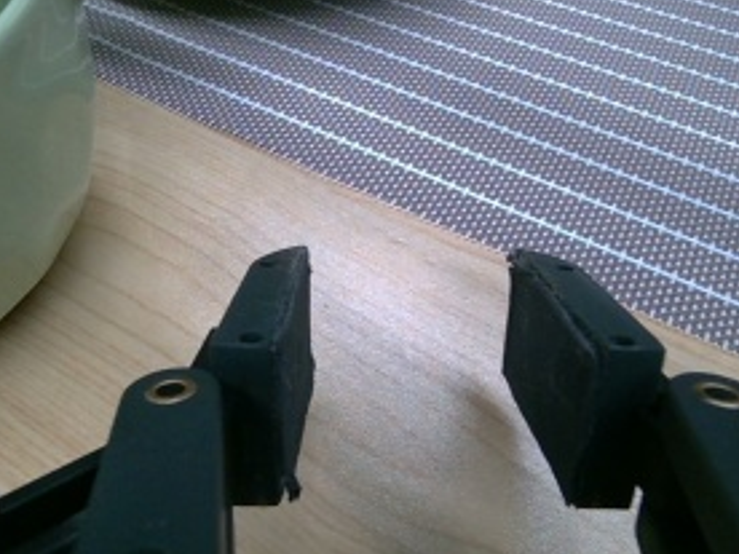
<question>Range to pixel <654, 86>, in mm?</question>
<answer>~168 mm.</answer>
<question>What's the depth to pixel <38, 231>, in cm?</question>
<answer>~10.4 cm.</answer>
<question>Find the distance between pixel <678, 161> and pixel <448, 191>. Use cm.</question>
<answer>~6.2 cm.</answer>
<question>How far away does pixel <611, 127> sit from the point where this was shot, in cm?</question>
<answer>~15.9 cm.</answer>
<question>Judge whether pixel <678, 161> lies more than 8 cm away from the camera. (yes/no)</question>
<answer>Yes.</answer>
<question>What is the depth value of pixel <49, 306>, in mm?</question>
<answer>~125 mm.</answer>
